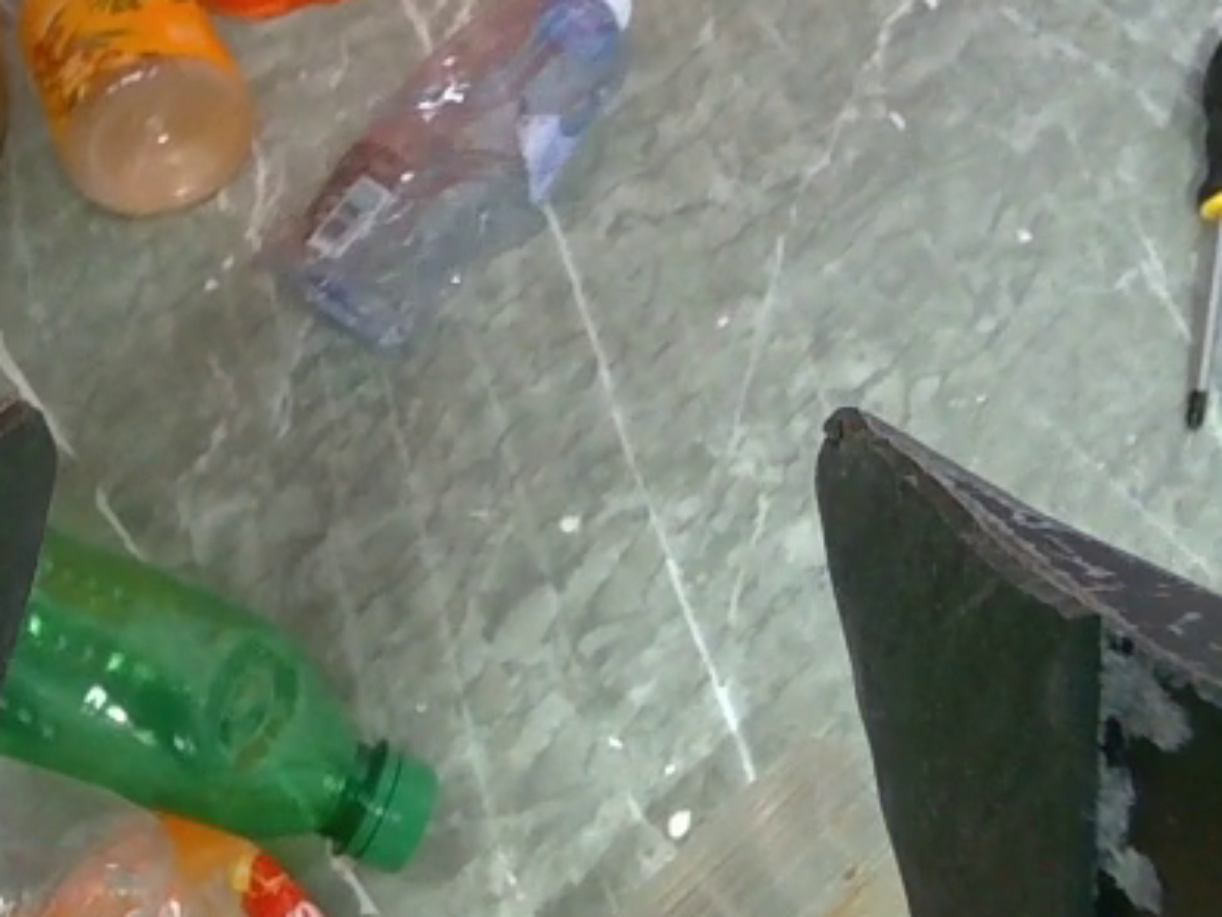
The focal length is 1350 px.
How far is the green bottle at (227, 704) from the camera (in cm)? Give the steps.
Physical size ≈ 5.0 cm
Edges: (186, 815), (260, 620)
Size in pixels = √((260 − 186)² + (815 − 620)²) = 209 px
Depth = focal length × physical size / size in pixels = 1350 × 5.0 / 209 = 32.3 cm
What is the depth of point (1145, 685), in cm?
7.7
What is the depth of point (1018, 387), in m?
0.48
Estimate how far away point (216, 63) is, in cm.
42.3
